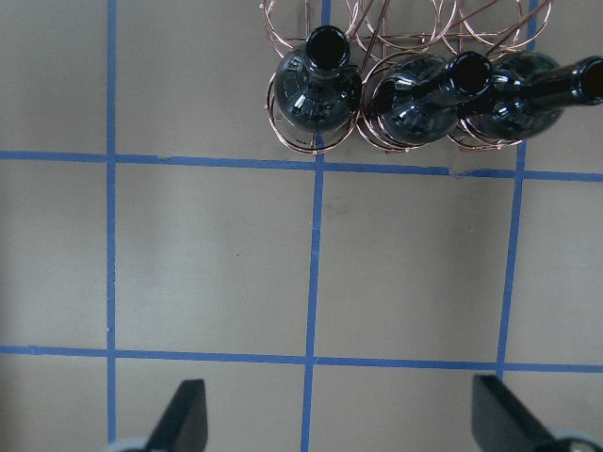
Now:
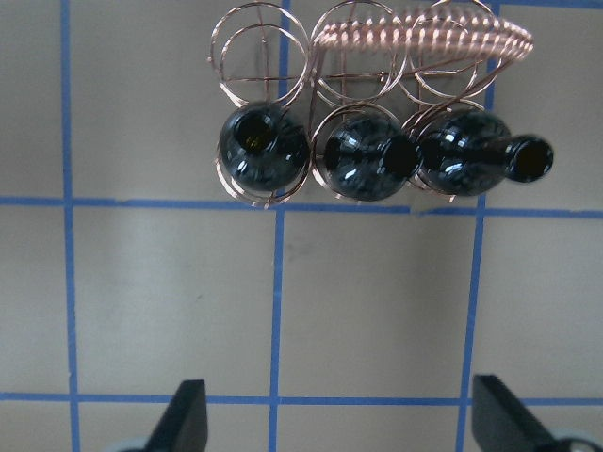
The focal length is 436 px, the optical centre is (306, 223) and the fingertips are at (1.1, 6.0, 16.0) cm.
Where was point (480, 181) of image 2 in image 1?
[533, 121]
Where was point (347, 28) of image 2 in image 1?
out of view
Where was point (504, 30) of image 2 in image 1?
out of view
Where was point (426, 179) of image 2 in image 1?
[474, 128]
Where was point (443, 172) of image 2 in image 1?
[495, 115]
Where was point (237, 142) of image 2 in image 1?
[302, 71]
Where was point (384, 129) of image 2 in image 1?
[439, 67]
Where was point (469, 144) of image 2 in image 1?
[524, 82]
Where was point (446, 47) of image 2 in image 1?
out of view
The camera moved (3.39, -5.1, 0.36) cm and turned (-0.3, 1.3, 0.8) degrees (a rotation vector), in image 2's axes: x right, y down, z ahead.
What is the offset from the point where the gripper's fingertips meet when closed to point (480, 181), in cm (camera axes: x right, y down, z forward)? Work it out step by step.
Same point in image 1: (533, 121)
Lens distortion: small
With the camera's turn undone = (533, 121) rotated by (0.3, -1.3, -0.8) degrees = (519, 117)
Parallax in y = 117 − 181 = -64 px
Pixels from centre = 117 − 223 = -106 px
Depth = (focal length × move down − pixels from centre × move ahead) / parallax = (436 × (-5.1) − (-106) × 0.36) / (-64) = (-2223.6 − (-38.16)) / (-64) = -2185.44 / (-64) = 34.1 cm
Right of the camera = (x − centre x) × depth / focal length = (480 − 306) × 34.1 / 436 = 13.6 cm
Down from the camera = (y − centre y) × depth / focal length = (181 − 223) × 34.1 / 436 = -3.3 cm
Offset = (right, down, depth) − fingertips = (13.6, -3.3, 34.1) − (1.1, 6.0, 16.0) = (12.5, -9.3, 18.1) cm
Would closing now pinch that exact spot? no
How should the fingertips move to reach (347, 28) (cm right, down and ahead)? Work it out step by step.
Same point in image 1: out of view, so can't triangulate
Depth ≈ 18.3 cm
Right of the camera = (x − centre x) × depth / focal length = (347 − 306) × 18.3 / 436 = 1.7 cm
Down from the camera = (y − centre y) × depth / focal length = (28 − 223) × 18.3 / 436 = -8.2 cm
Offset = (right, down, depth) − fingertips = (1.7, -8.2, 18.3) − (1.1, 6.0, 16.0) = (0.6, -14.2, 2.3) cm
Would closing now pinch that exact spot? no
